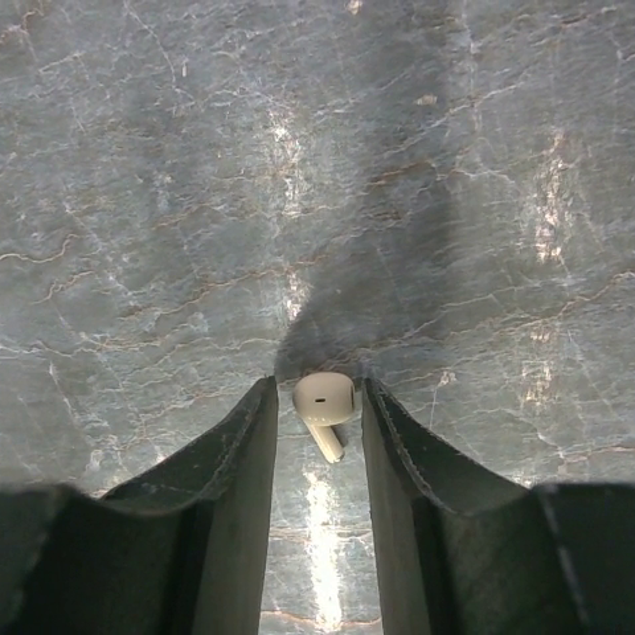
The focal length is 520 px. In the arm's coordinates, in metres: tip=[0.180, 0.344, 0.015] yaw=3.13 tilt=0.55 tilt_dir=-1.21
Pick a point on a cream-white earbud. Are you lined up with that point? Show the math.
Cream-white earbud: pixel (324, 401)
Going straight down, the gripper lands at: (320, 390)
Offset right in the image ≈ 0.003 m
Offset up in the image ≈ 0.000 m
Image right, in the arm's axes = (cos(yaw), sin(yaw)) = (cos(3.13), sin(3.13)) = (-1.000, 0.012)
Image up, in the arm's axes = (-sin(yaw), cos(yaw)) = (-0.012, -1.000)
Move = offset right × image right + offset up × image up = 0.003 × (-1.000, 0.012) + 0.000 × (-0.012, -1.000) = (-0.003, 0.000) m
New position = tip + move = (0.180, 0.344) + (-0.003, 0.000) = (0.177, 0.344) m
Length of the move = √((-0.003)² + 0.000²) = 0.003 m
Lined up (within 0.02 m)? 0.003 < 0.02, so yes
